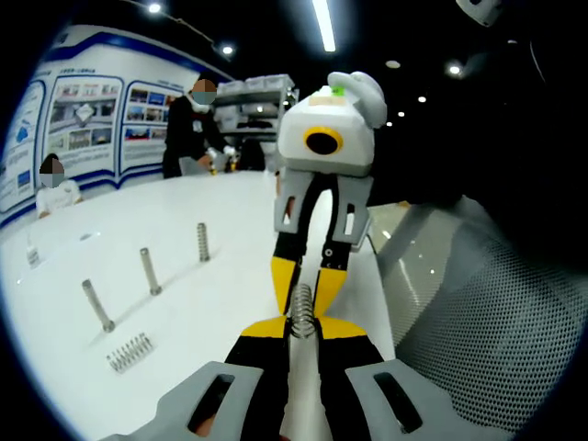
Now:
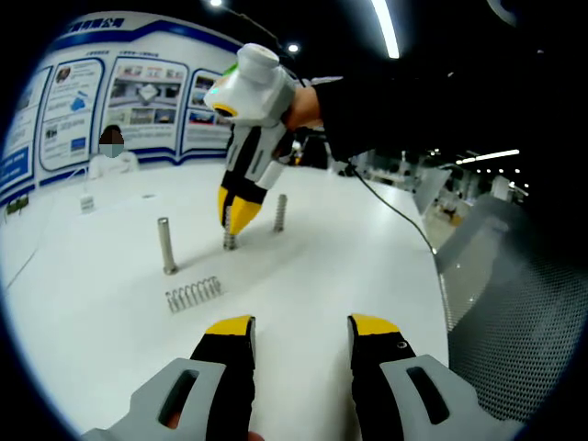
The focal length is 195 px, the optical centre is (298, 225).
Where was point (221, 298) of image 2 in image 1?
[155, 352]
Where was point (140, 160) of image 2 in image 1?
[80, 187]
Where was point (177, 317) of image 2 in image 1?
[124, 377]
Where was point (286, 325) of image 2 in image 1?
hidden
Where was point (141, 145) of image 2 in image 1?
[80, 171]
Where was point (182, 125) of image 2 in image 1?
[119, 143]
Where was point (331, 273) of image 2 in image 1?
[258, 305]
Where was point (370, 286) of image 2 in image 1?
hidden
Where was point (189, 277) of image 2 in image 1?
[125, 333]
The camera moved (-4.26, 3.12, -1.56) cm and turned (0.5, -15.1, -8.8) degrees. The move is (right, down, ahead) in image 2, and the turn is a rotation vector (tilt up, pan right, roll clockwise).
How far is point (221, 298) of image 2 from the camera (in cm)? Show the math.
Same point in image 1: (155, 352)
Lens distortion: too large to triangulate
Depth by eye ~ 15.6 cm
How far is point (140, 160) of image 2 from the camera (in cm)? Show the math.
Same point in image 1: (80, 187)
Lens distortion: too large to triangulate
Depth by eye ~ 143.5 cm
